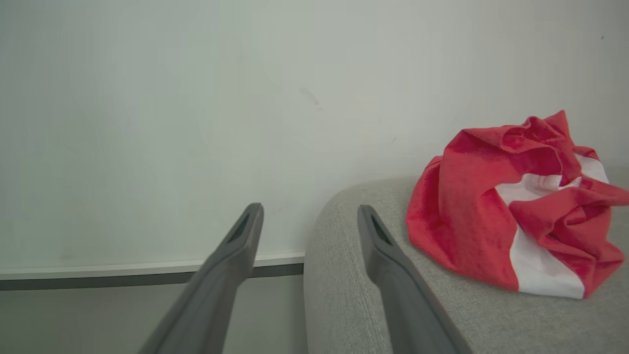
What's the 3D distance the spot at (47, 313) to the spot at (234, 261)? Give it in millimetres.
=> 729
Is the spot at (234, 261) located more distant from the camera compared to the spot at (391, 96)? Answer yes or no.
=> No
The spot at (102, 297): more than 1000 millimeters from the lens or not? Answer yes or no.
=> No
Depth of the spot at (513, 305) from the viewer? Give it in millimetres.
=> 164
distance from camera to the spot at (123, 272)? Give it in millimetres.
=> 535
